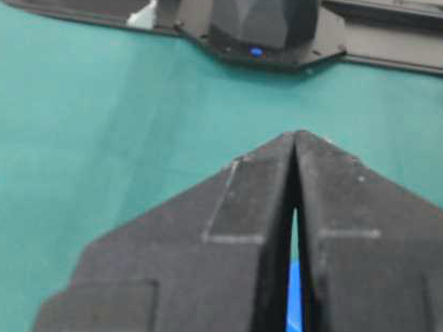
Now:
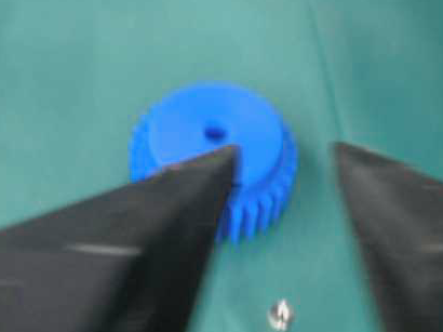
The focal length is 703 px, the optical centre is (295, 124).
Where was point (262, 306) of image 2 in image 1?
out of view
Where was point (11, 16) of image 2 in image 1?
[161, 183]
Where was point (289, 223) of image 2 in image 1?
out of view
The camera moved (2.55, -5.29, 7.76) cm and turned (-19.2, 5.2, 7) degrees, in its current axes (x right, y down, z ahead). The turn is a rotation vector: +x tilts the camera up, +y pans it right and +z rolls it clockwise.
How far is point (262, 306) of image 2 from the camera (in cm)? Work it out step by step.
Match in image 1: out of view, so can't triangulate
Depth by eye ≈ 35.6 cm
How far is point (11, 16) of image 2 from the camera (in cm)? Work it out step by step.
Match in image 1: (161, 183)
Lens distortion: small
Without the rotation = (161, 183) rotated by (19.2, -5.2, -7) degrees = (83, -36)
Parallax in x = 83 − 11 = 72 px
Pixels from centre = 83 − 295 = -212 px
Depth = (focal length × move right − pixels from centre × move ahead) / parallax = (703 × 2.55 − (-212) × 7.76) / 72 = (1792.65 − (-1645.12)) / 72 = 3437.77 / 72 = 47.7 cm
